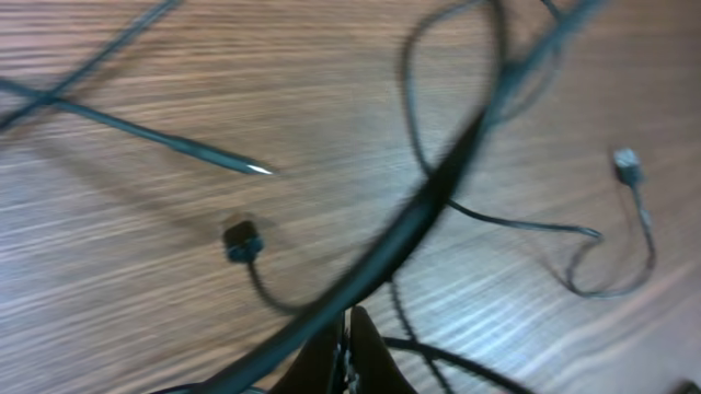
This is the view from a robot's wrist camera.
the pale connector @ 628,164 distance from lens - 0.305m
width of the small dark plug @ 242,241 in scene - 0.017m
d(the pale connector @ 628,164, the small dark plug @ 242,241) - 0.327m
